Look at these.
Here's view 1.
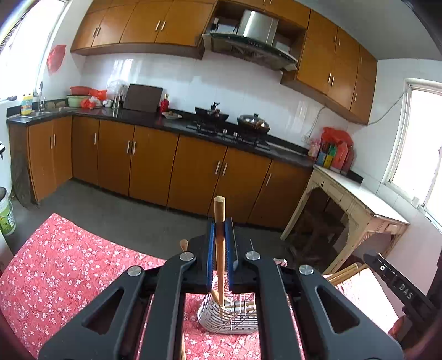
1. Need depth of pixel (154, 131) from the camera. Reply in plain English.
In this image, the depth of pixel (154, 131) is roughly 3.9 ft.
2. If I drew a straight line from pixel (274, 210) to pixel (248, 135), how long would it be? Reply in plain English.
The estimated distance from pixel (248, 135) to pixel (274, 210) is 2.4 ft.
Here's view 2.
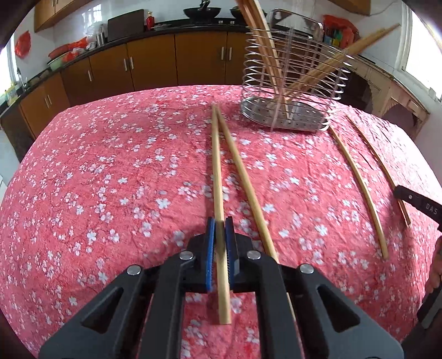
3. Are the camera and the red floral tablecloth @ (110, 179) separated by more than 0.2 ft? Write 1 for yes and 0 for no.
1
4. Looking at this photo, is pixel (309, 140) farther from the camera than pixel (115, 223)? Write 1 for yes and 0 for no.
1
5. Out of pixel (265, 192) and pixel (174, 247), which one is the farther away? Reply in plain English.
Between pixel (174, 247) and pixel (265, 192), the one that lies farther from the camera is pixel (265, 192).
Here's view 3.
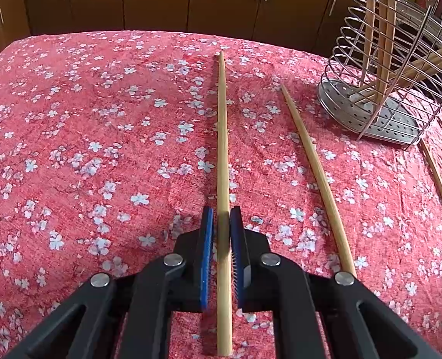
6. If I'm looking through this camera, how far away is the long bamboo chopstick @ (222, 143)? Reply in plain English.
Relative to the camera, the long bamboo chopstick @ (222, 143) sits at a depth of 0.5 ft.
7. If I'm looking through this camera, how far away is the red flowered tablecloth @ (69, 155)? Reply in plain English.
The distance from the camera to the red flowered tablecloth @ (69, 155) is 0.5 ft.
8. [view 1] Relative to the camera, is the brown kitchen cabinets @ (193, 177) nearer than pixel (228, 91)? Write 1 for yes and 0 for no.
1
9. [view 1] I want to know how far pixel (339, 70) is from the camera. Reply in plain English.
The camera is separated from pixel (339, 70) by 3.8 ft.
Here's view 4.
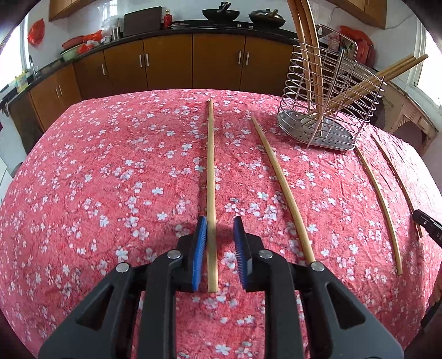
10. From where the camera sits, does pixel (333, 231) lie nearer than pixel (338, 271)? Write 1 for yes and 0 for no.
0
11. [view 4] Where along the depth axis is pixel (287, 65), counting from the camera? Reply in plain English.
Looking through the camera, pixel (287, 65) is about 3.4 ft away.
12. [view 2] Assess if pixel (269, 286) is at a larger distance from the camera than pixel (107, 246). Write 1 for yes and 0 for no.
0
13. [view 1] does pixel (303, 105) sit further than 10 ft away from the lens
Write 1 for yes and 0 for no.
0
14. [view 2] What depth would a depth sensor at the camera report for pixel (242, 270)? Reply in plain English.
Pixel (242, 270) is at a depth of 0.2 ft.
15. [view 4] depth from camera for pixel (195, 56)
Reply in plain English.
The distance between the lens and pixel (195, 56) is 3.3 ft.
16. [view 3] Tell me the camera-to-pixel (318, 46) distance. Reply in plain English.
Pixel (318, 46) has a depth from the camera of 3.9 ft.
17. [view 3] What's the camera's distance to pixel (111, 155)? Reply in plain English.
The distance from the camera to pixel (111, 155) is 0.5 ft.
